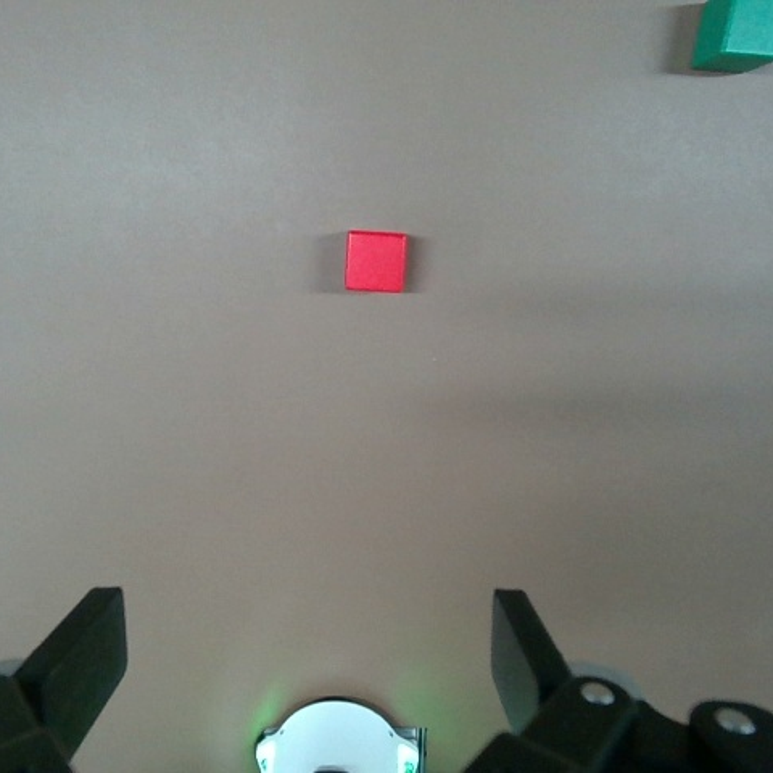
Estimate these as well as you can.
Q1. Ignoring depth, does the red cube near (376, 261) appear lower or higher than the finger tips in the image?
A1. higher

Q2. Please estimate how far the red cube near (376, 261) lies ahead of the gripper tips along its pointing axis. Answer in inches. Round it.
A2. 15

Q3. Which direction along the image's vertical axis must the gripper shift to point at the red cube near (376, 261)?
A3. up

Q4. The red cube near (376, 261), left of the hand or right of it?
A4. right

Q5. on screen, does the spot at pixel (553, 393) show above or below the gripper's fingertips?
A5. above

